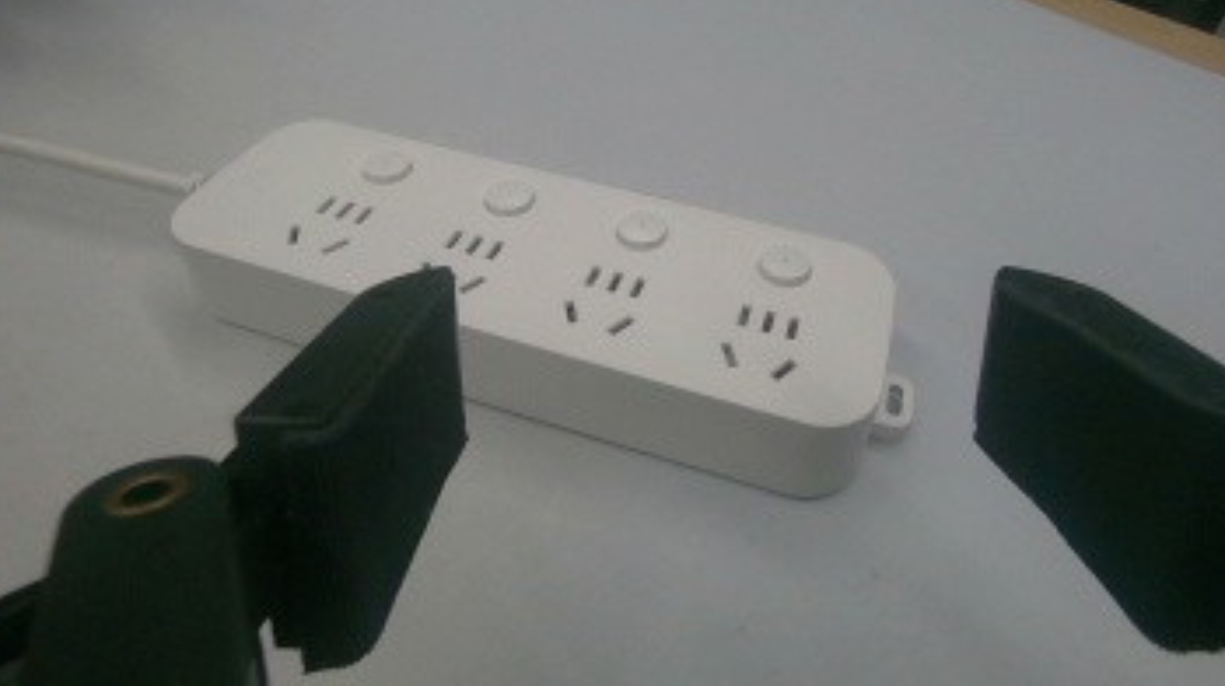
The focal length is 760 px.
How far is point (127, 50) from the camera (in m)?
0.344
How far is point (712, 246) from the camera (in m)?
0.215
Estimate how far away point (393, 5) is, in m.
0.389
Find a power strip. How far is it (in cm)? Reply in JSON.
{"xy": [677, 327], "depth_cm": 19.2}
